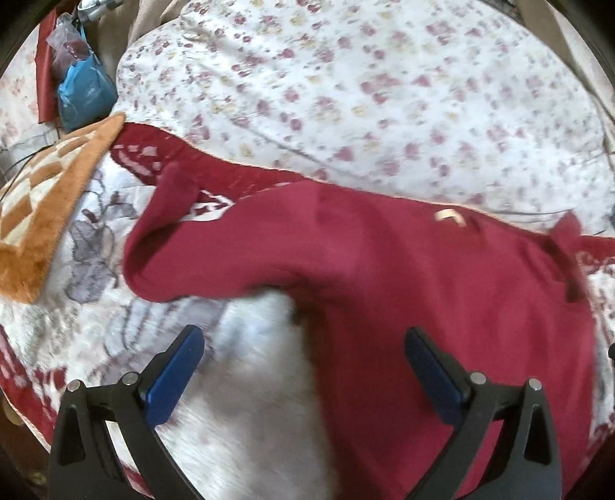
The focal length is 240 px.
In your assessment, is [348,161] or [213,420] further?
[348,161]

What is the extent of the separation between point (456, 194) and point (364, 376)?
366 millimetres

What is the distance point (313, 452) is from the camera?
105 mm

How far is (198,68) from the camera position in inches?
13.12

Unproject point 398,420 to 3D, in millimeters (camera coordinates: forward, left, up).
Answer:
(103, -53, -93)

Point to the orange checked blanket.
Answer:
(42, 215)

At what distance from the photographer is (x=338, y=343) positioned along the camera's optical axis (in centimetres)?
14.1

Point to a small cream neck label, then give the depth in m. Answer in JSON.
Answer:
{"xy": [449, 214], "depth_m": 0.286}

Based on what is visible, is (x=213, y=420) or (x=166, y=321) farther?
(x=166, y=321)

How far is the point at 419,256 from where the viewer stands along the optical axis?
186 mm

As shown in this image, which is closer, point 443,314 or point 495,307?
point 443,314

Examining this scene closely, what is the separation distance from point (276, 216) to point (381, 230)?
0.350 ft

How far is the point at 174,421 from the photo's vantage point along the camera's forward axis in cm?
10.3

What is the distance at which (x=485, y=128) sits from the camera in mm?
292

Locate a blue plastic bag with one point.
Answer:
(84, 100)

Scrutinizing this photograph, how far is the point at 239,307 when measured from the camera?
175mm

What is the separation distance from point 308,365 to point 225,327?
2.62 inches

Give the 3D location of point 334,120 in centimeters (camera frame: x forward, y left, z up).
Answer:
(33.6, -4.9, 22.4)

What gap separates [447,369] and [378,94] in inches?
15.87

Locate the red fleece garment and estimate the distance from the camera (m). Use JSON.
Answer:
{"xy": [384, 277], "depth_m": 0.182}

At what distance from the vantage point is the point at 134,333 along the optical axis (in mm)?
152
